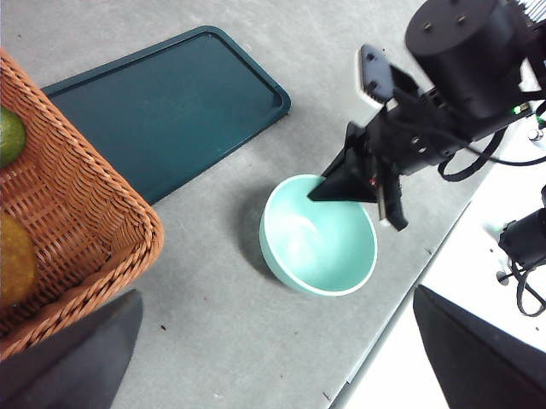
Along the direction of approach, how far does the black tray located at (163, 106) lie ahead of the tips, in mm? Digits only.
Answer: 341
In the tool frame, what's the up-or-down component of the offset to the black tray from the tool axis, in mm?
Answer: up 23
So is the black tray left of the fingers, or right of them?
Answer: left
